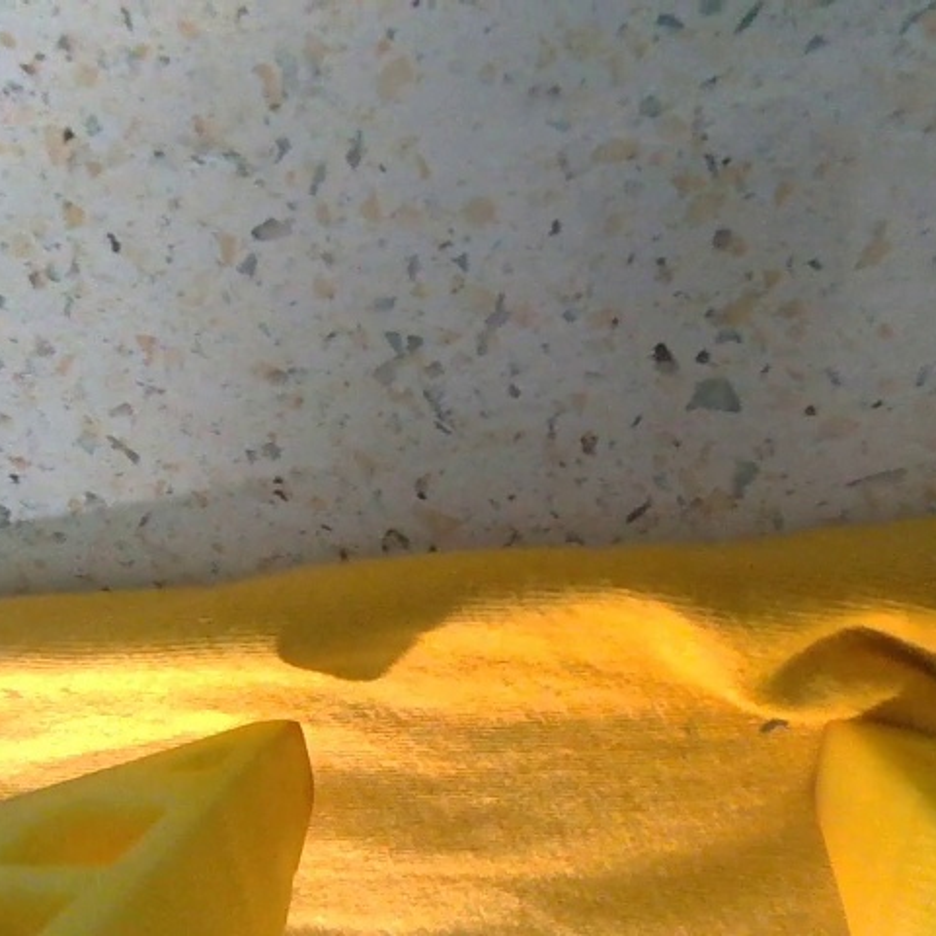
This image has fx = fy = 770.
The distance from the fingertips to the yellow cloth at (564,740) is 0.5 centimeters.
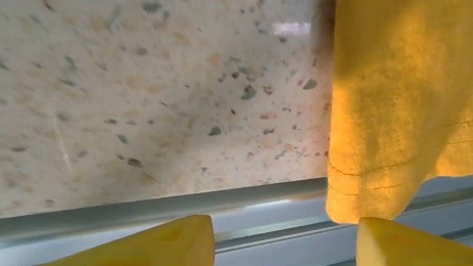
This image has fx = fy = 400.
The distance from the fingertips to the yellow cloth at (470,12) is 7.5 centimeters.
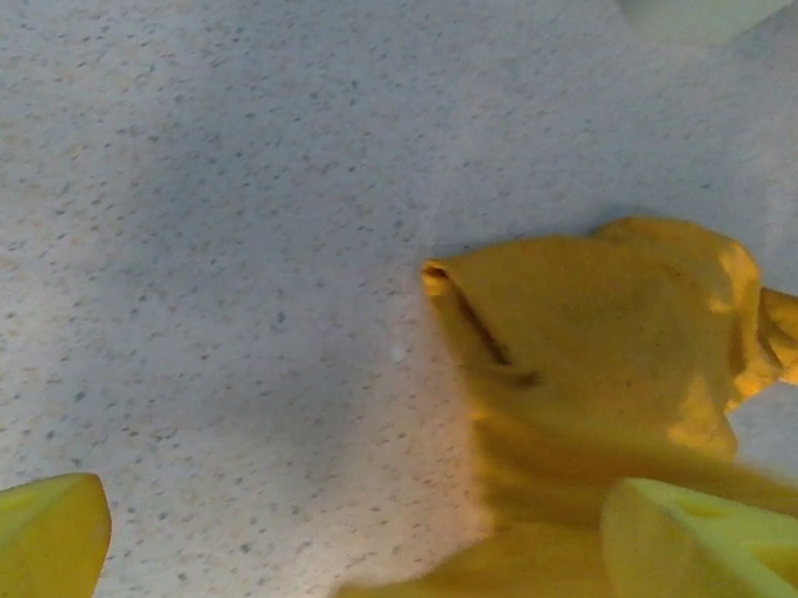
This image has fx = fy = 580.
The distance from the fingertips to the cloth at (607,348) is 25.6 centimeters.
